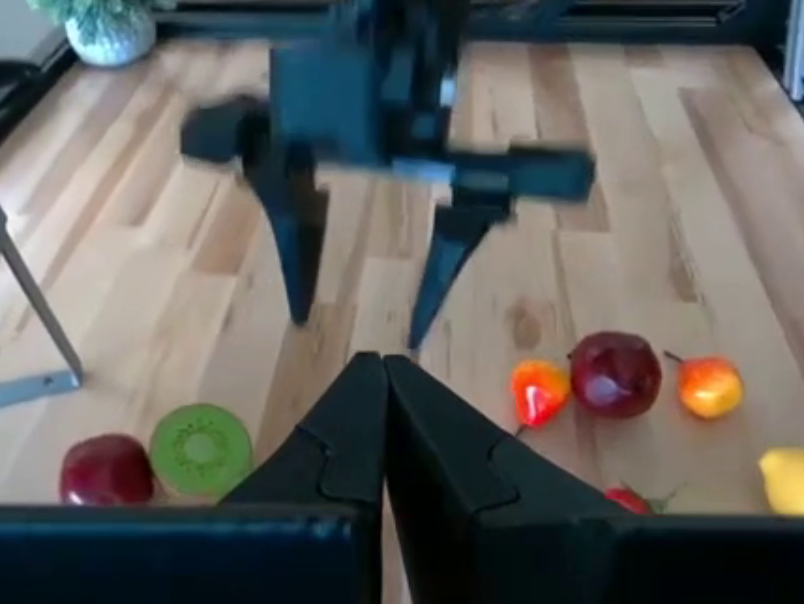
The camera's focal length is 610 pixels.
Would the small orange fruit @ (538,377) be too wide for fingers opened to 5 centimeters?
nope
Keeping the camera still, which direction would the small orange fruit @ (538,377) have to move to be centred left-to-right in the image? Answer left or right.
left
